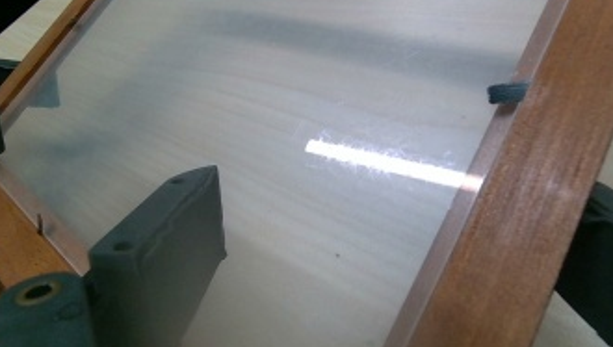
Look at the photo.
Query: Tell me the depth offset from pixel (450, 316) to pixel (212, 125). (in cm) Tell me briefly.
Result: About 15.6 centimetres further away.
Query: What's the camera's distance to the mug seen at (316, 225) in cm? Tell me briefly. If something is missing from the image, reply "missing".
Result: missing
Query: How far off is pixel (333, 295) from whoever took this picture in cm? Tell me briefly.
Result: Roughly 14.3 centimetres from the viewpoint.
Query: Where in the image do you see the pane, and how far from the camera (in cm)? If something is missing from the image, reply "missing".
Result: (301, 82), 21.5 centimetres
